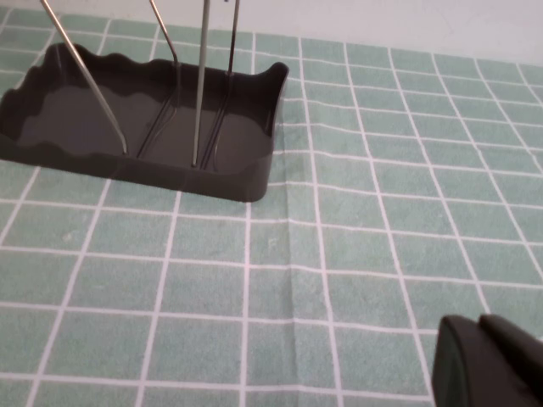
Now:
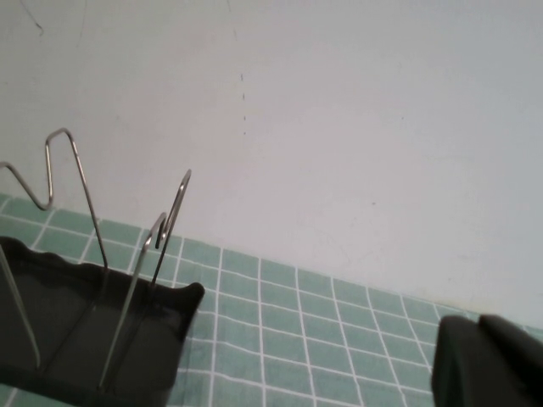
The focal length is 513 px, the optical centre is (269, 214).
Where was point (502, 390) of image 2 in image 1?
on the gripper
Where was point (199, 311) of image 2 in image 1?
[285, 99]
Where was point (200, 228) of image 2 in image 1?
[271, 18]
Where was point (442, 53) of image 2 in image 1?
out of view
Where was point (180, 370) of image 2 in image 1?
[276, 152]
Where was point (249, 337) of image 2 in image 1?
[346, 118]
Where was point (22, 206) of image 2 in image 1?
[76, 19]
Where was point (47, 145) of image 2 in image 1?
out of view
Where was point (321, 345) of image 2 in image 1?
[429, 118]
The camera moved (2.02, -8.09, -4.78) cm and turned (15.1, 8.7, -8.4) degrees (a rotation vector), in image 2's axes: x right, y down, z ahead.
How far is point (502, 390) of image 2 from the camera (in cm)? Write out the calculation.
Match in image 1: it moves with the camera, so can't triangulate
Estimated depth ≈ 8.5 cm
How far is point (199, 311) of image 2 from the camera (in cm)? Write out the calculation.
Match in image 1: (285, 99)
Lens distortion: small
Corrected for the turn = (285, 99) rotated by (-15.1, -8.7, 8.4) degrees = (214, 233)
Shift in y = 233 - 311 = -78 px
Pixels from centre = 233 - 214 = 19 px
Depth = (focal length * move down - pixels from centre * move ahead) / shift = (513 * (-8.09) - 19 * (-4.78)) / (-78) = (-4150.17 - (-90.82)) / (-78) = -4059.35 / (-78) = 52.0 cm
